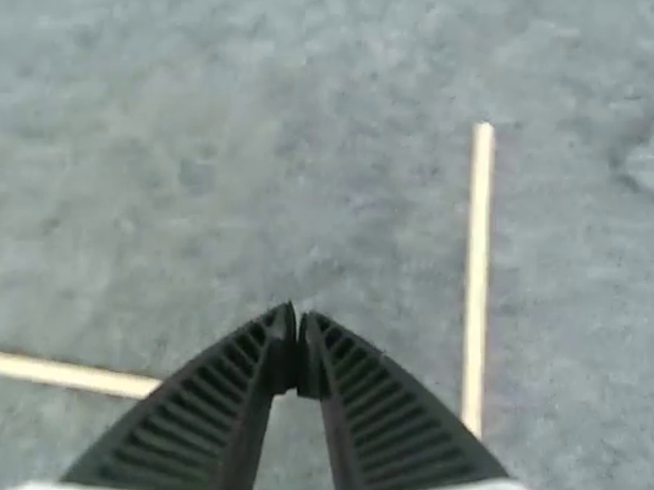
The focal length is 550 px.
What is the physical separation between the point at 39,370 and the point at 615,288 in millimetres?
199

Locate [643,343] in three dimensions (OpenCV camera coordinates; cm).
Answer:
(11.1, 3.5, 19.7)

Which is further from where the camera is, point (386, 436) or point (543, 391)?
point (543, 391)

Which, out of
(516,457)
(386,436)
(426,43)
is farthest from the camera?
(426,43)

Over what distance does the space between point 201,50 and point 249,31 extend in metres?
0.02

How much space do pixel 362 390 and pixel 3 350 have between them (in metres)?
0.13

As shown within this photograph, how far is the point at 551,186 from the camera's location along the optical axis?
214 millimetres

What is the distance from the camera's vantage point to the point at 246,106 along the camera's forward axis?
0.21 meters

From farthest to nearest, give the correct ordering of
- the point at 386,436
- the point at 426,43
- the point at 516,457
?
the point at 426,43 → the point at 516,457 → the point at 386,436

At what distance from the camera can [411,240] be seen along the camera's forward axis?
20.2 cm

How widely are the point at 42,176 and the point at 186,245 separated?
5.8 centimetres

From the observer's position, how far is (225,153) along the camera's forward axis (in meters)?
0.21

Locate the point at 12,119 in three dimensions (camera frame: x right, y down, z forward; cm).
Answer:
(-11.6, -4.7, 20.4)

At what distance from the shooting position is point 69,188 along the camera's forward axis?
19.8 cm

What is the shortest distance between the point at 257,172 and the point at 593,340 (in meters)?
0.13

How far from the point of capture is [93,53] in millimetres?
216

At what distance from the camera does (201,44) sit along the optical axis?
0.22 meters

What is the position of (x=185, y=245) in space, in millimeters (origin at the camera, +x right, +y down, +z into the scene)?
(-50, 0, 195)

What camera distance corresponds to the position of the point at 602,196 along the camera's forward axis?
0.21 m

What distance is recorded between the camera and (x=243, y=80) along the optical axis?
21.8cm

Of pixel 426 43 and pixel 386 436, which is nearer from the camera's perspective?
pixel 386 436

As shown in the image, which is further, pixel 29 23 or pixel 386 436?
pixel 29 23

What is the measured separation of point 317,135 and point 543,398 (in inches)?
4.83
